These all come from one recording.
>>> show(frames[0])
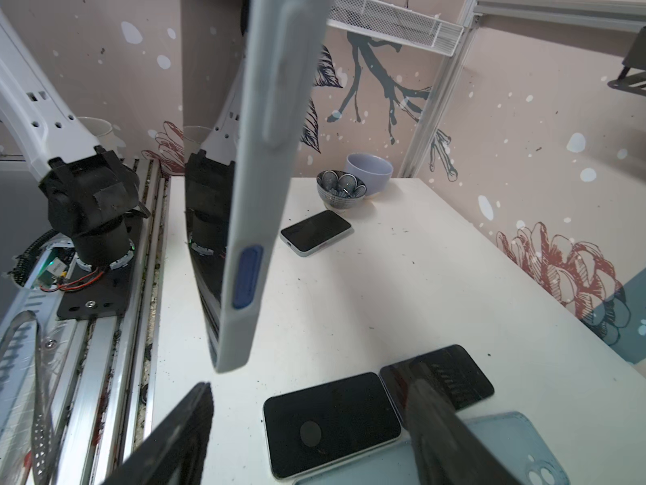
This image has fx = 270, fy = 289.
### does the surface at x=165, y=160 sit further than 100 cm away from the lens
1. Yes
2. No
2

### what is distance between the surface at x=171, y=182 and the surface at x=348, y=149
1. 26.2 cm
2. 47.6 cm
2

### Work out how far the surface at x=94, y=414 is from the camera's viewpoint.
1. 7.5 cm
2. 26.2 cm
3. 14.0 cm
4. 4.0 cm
2

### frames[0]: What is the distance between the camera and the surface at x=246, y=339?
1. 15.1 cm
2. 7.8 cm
2

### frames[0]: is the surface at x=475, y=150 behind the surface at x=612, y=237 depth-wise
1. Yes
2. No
1

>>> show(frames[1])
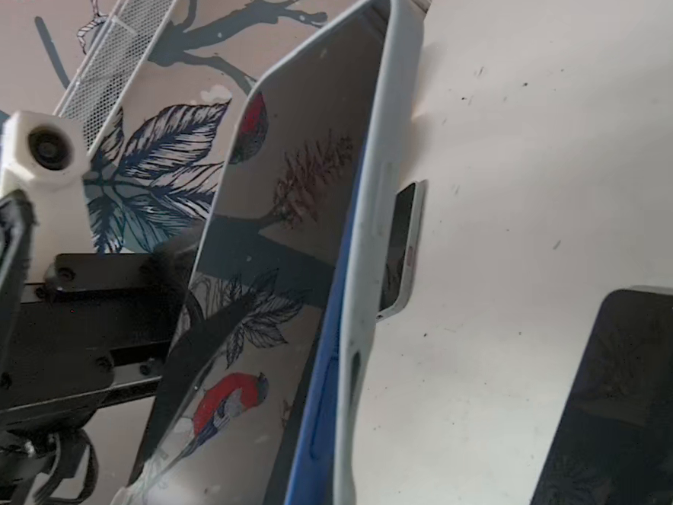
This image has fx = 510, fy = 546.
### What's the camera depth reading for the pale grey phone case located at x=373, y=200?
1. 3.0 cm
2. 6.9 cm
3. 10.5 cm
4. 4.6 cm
3

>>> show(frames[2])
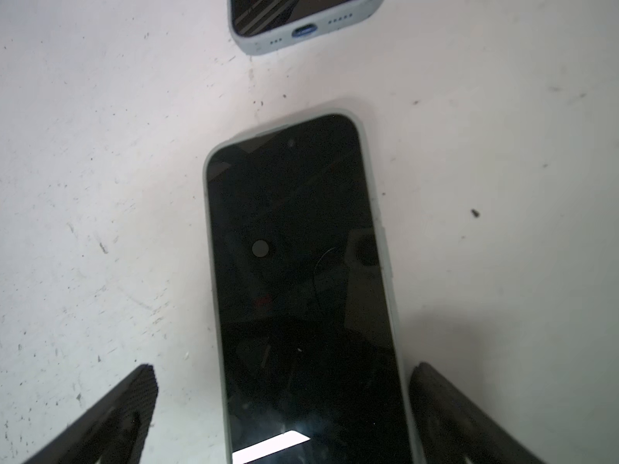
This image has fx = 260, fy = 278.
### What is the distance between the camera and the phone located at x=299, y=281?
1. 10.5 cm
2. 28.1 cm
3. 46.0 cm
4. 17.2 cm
1

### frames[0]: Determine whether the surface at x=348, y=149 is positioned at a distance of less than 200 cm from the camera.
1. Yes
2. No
1

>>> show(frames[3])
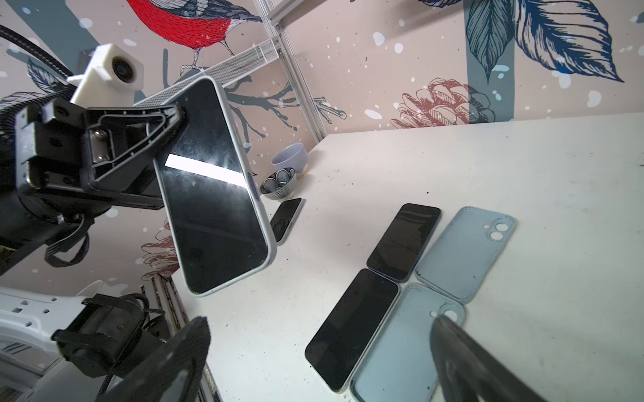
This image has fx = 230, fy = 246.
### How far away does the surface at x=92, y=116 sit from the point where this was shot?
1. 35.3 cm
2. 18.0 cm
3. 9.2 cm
2

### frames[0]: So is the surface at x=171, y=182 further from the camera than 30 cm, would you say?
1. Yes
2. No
1

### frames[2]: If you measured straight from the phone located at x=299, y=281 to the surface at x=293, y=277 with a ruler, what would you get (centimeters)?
0.3 cm

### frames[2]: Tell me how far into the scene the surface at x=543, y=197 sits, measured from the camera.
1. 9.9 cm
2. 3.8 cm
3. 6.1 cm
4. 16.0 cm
1

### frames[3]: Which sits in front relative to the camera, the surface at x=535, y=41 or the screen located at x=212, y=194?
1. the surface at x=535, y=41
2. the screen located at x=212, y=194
2

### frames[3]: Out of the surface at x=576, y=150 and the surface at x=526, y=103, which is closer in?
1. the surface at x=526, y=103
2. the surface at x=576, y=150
2

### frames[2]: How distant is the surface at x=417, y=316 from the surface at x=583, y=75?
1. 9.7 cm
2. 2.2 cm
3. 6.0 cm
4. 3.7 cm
1

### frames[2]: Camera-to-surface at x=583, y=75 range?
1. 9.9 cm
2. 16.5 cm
1

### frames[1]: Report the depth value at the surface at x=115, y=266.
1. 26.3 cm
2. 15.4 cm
1

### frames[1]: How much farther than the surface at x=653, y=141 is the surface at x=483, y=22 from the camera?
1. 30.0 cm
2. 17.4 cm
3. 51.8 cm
1

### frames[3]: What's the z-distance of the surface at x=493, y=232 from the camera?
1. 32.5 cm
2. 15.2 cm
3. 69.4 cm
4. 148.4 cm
1

